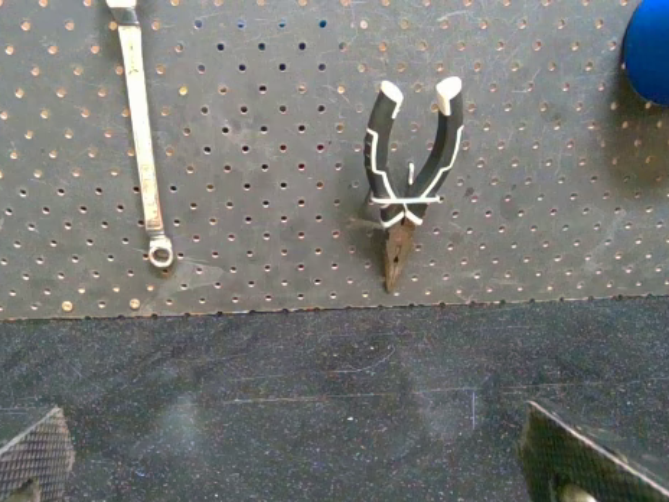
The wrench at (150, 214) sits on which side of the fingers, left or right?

left

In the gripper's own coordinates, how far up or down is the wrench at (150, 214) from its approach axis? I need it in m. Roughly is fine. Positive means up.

-0.04

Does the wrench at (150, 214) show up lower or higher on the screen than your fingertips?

Higher.

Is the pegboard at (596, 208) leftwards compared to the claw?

No.

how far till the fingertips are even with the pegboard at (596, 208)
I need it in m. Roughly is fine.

0.28

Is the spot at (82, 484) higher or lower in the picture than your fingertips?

Lower.

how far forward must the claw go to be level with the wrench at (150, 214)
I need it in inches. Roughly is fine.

9

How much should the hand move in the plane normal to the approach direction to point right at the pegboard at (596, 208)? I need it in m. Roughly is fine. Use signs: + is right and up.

[0.22, -0.05]

